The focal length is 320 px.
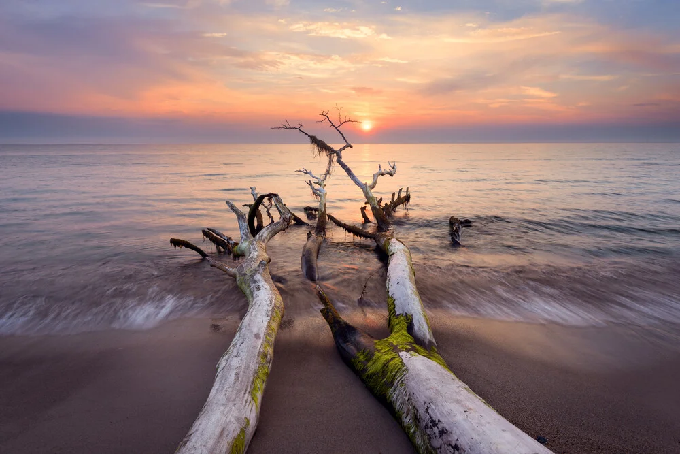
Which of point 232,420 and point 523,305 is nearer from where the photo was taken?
point 232,420

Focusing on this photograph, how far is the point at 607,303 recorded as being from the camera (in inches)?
247

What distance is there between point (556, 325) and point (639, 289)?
11.2 ft

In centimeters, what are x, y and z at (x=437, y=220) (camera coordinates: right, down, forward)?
(459, -32, 1504)

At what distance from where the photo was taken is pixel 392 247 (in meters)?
7.75

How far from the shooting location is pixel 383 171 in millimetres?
14312

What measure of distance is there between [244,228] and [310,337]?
4681 millimetres

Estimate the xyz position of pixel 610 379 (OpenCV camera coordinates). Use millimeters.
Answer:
(3326, 1870, 3926)

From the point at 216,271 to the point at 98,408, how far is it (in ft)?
14.7

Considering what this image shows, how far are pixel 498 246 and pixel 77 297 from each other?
11320 millimetres

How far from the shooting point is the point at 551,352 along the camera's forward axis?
4500 millimetres

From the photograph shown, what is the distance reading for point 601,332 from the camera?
5.16m

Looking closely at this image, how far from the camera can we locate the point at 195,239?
11484 mm

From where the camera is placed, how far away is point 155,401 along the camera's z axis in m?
3.50

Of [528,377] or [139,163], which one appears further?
[139,163]

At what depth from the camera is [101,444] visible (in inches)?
117

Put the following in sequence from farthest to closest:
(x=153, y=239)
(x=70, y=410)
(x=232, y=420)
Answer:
(x=153, y=239) > (x=70, y=410) > (x=232, y=420)

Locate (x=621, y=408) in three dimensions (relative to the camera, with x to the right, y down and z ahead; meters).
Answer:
(3.01, 1.94, 3.42)

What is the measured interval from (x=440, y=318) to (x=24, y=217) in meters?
18.5

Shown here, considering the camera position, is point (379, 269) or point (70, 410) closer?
point (70, 410)

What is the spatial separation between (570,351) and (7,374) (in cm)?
753

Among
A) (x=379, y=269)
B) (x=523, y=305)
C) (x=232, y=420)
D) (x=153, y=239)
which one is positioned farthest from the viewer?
(x=153, y=239)

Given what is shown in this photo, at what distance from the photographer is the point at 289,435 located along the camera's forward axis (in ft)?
9.88
